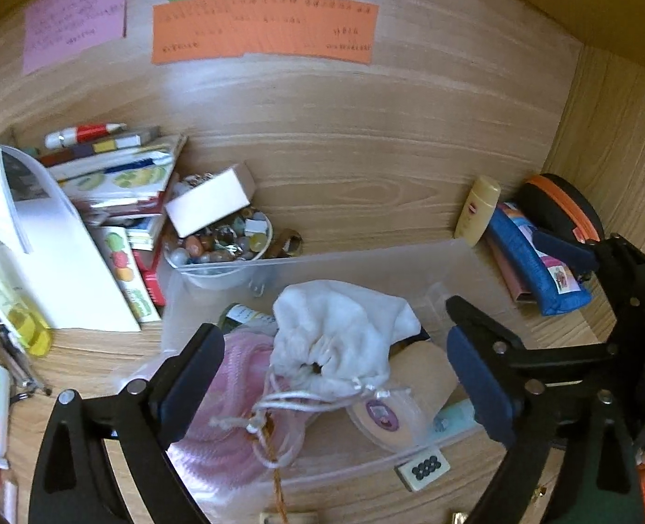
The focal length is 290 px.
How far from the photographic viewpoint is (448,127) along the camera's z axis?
288mm

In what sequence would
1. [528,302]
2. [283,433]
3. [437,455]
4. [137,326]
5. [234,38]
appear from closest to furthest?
[283,433], [437,455], [234,38], [137,326], [528,302]

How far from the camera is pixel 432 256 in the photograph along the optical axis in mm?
257

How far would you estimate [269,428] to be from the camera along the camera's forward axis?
122 mm

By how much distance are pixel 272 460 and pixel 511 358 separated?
0.11 metres

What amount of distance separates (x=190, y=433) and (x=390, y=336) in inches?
4.52

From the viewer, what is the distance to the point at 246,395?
13.6cm

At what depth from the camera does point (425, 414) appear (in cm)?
15.0

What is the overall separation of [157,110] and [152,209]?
0.12m

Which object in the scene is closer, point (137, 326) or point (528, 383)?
point (528, 383)

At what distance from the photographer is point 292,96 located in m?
0.24

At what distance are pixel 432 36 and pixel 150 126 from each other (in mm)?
300

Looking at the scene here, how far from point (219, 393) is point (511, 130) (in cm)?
42.6

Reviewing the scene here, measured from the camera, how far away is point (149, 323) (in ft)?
0.81

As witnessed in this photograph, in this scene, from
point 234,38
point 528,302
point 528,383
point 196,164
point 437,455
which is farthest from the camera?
point 528,302

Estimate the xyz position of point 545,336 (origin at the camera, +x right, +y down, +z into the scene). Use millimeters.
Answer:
(269, 95, 264)

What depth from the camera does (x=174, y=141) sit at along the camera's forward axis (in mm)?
218

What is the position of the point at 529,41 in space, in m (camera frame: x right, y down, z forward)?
(0.254, -0.271, 0.203)

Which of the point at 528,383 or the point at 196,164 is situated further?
the point at 196,164

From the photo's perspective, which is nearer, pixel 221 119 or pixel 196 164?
pixel 221 119

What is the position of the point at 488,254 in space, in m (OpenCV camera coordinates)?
(0.239, -0.009, 0.366)

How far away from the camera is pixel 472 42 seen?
0.21 m

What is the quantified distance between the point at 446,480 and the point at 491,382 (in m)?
0.17
